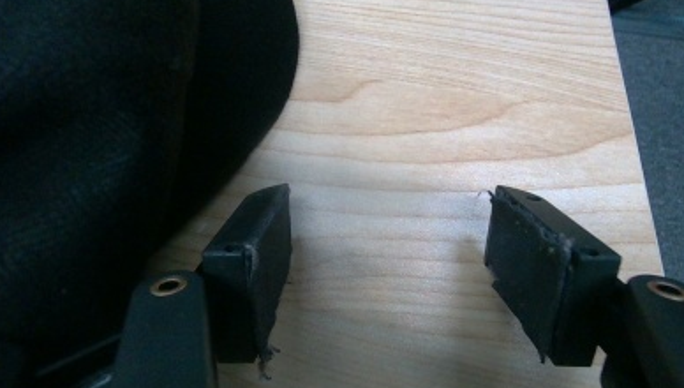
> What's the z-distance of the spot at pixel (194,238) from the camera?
11.5 centimetres
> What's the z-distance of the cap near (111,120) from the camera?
8.7 centimetres
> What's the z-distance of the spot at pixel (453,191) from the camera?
11.9 centimetres
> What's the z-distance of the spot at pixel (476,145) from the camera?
12.8 centimetres
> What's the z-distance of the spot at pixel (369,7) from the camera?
16.3 centimetres
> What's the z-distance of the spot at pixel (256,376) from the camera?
9.8 centimetres
